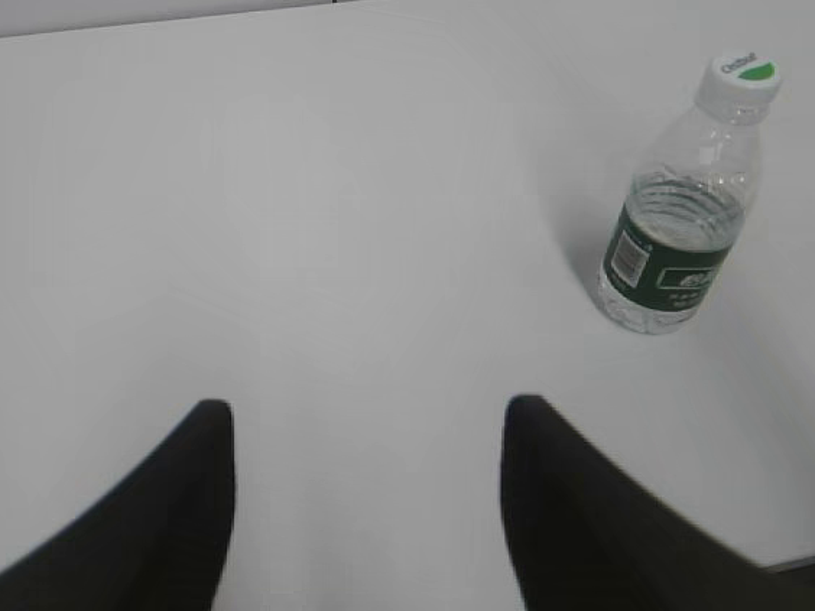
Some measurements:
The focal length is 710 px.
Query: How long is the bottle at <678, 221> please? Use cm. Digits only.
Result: 16.5
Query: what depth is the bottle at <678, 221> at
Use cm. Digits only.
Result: 36.6
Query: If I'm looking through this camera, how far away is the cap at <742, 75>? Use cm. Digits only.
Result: 33.7
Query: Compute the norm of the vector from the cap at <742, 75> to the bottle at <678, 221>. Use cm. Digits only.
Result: 7.5
